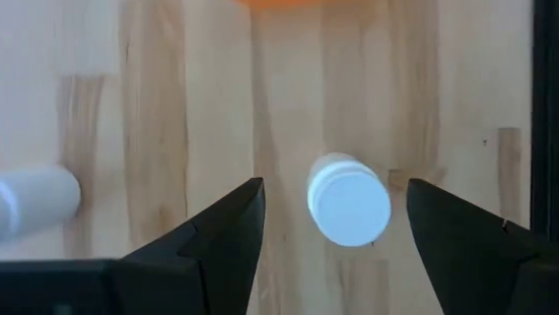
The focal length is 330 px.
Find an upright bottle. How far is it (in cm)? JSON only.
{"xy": [350, 204], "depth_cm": 16.5}
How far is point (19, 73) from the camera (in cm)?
22.6
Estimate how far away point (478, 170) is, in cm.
24.2
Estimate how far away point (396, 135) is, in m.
0.24
